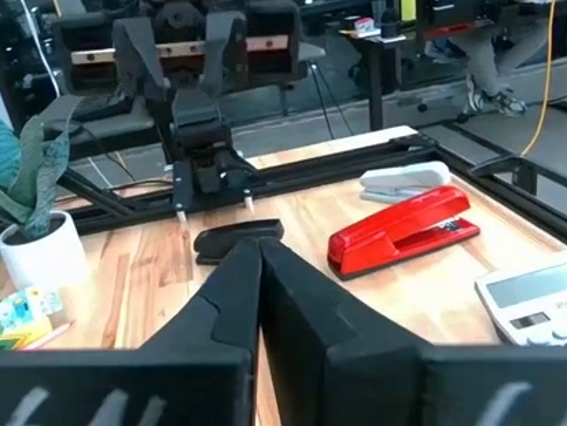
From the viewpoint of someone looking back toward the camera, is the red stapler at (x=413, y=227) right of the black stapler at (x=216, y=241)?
No
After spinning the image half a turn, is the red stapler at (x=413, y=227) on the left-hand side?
Yes
